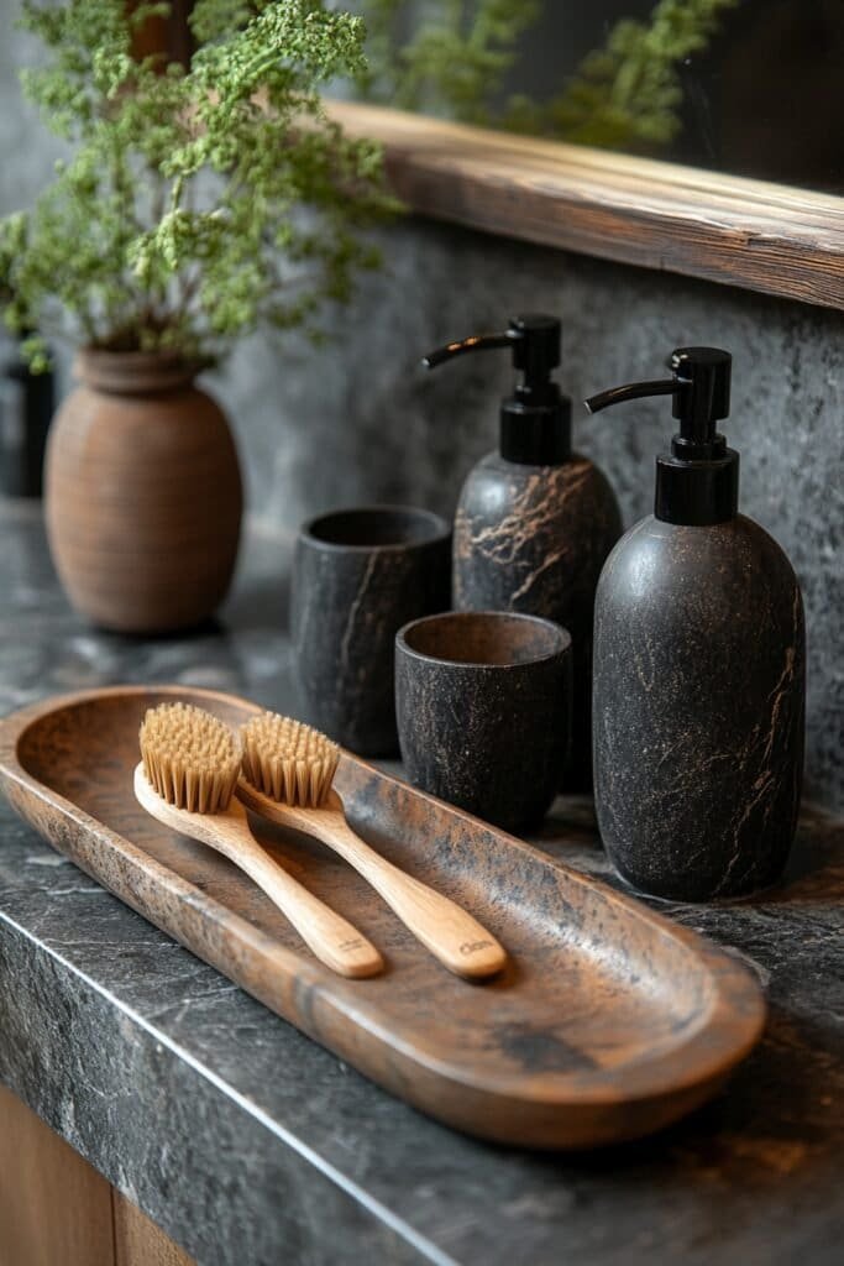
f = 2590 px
**Question:** Estimate the black stone cup at [362, 615]'s real width, not how big it looks in the image. Give it in mm.
**Answer:** Around 65 millimetres, I'd say.

**Question:** Quick check: width of the stone soap dispenser at [696, 666] (mm)?
**Answer:** About 74 millimetres.

**Question:** What is the real-world size of the wooden brush handle at [394, 888] at its longest (mm)?
**Answer:** Around 111 millimetres, longest side.

**Question:** Camera distance of the stone soap dispenser at [696, 666] (mm)?
**Answer:** The depth is 924 millimetres.

**Question:** Regardless of distance from the camera, is the vase neck or the black stone cup at [362, 615] bigger?
**Answer:** my pick is the black stone cup

